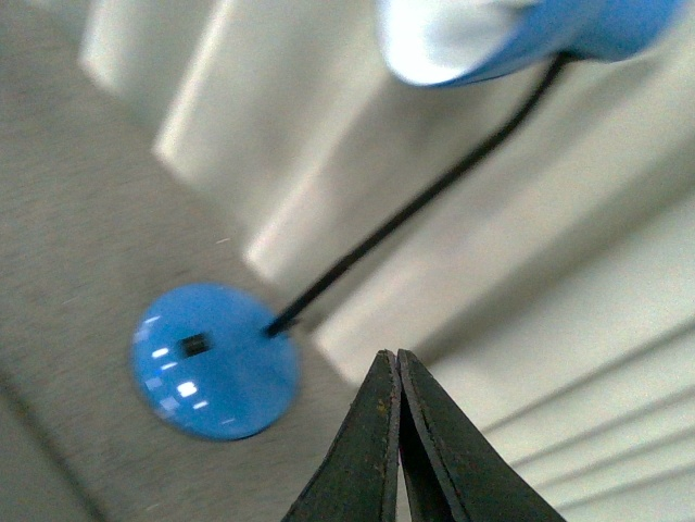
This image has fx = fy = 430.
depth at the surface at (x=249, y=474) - 14 inches.
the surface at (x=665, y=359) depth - 11 inches.
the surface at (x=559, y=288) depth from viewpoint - 12 inches.
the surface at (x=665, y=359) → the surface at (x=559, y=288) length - 3 inches.
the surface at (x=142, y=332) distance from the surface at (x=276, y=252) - 5 inches.
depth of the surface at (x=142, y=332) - 14 inches.
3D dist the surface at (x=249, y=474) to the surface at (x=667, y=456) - 12 inches.
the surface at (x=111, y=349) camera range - 14 inches.
